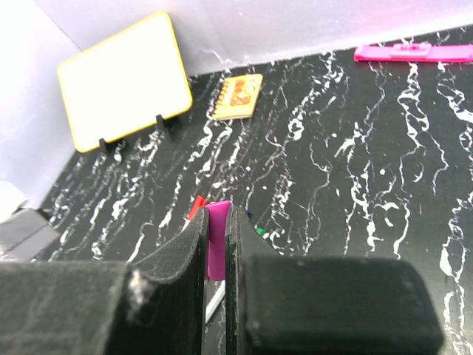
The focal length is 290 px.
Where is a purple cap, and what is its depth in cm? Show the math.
Position in the image: (216, 251)
Edges: (218, 202), (218, 280)
Apparent span = 280 - 202 = 78 px
Real span ≈ 3.8 cm
Depth = focal length × real span / apparent span = 290 × 3.8 / 78 = 14.1 cm
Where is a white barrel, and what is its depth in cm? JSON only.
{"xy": [215, 299], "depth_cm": 35.2}
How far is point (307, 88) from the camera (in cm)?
49.3
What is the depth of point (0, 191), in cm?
16.3
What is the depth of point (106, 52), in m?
0.622
